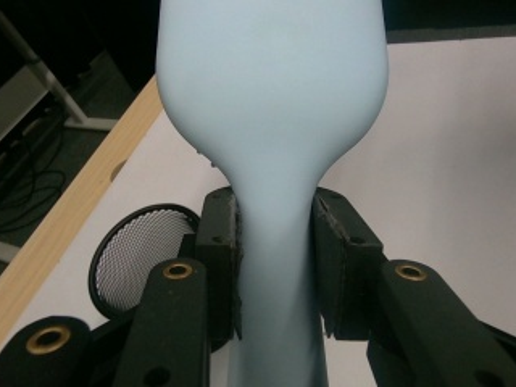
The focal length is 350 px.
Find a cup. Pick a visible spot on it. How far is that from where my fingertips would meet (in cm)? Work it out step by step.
Where the fingertips would meet: at (271, 216), depth: about 11.4 cm
Cup: at (142, 249), depth: about 27.8 cm
Forward = object depth - fingertip depth = 27.8 - 11.4 = 16.4 cm
Right of the fingertips: about -8.8 cm
Down from the fingertips: about 3.7 cm
Distance = sqrt(forward^2 + right^2 + down^2) = sqrt(16.4^2 + (-8.8)^2 + 3.7^2) = 19.0 cm
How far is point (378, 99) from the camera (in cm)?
9.0
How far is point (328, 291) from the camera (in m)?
0.082
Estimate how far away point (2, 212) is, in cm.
160.6
